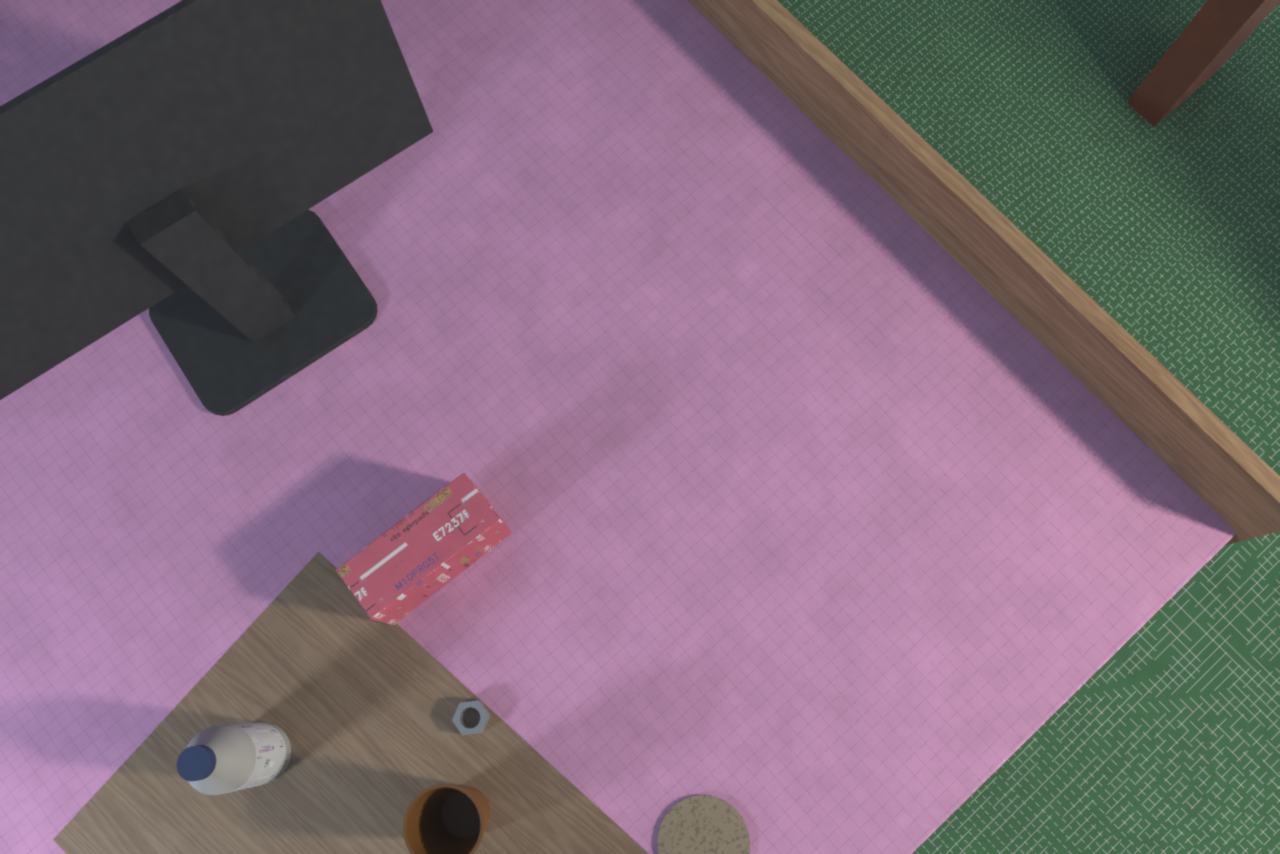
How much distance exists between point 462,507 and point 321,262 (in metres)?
0.359

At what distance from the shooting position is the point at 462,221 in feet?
4.053

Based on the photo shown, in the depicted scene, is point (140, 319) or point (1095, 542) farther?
point (140, 319)

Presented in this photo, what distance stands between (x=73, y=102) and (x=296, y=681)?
60.1 cm

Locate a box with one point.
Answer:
(424, 551)

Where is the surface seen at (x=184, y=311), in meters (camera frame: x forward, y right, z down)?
(1.204, -0.512, -0.130)

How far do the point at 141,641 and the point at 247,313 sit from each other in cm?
36.2

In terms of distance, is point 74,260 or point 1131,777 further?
point 1131,777

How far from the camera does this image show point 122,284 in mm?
1008

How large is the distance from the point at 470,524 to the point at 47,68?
31.40 inches

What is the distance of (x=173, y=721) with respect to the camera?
1105 mm

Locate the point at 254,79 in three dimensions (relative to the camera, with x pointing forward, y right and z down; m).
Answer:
(0.886, -0.319, -0.287)

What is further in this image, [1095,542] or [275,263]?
[275,263]

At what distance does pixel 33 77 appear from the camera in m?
1.291

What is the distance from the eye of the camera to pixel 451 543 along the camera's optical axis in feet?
3.452

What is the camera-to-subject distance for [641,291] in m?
1.211

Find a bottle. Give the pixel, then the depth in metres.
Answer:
(234,757), 0.971 metres

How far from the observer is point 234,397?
117.9cm

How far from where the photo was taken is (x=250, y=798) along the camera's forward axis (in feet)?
3.562
